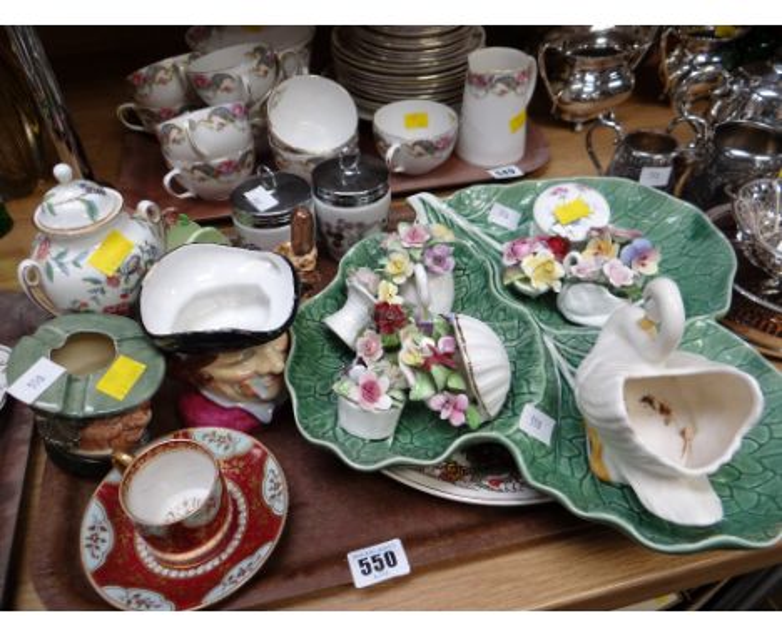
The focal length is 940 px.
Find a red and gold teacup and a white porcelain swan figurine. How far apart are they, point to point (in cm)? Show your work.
Red and gold teacup: pixel (176, 500), depth: about 58.3 cm
White porcelain swan figurine: pixel (662, 410), depth: about 58.4 cm
Offset in the image plane: about 30.7 cm
Depth offset = 58.4 - 58.3 = 0.1 cm
Total distance = sqrt(offset in the image plane^2 + depth offset^2) = sqrt(30.7^2 + 0.1^2) = 30.7 cm
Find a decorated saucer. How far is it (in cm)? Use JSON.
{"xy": [203, 580], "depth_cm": 55.2}
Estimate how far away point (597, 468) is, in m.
0.58
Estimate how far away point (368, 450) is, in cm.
59.5
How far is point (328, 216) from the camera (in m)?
0.73
